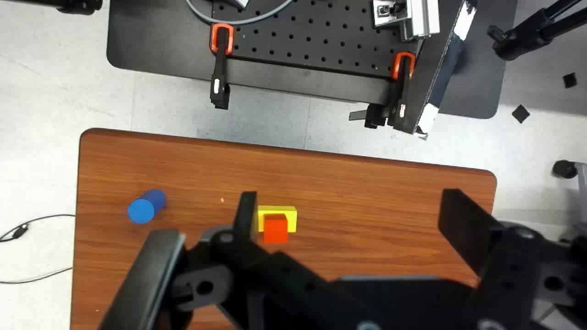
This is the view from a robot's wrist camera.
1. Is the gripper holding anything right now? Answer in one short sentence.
No, its jaws are open and do not appear to be holding anything.
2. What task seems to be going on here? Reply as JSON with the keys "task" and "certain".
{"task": "possibly picking up or arranging small coloured objects on a table", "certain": false}
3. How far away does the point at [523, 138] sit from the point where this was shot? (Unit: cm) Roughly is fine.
128 cm
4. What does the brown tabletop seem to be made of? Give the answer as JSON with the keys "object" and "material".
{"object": "brown tabletop", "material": "wood or a wood-look laminate"}
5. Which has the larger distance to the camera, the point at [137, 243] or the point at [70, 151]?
the point at [70, 151]
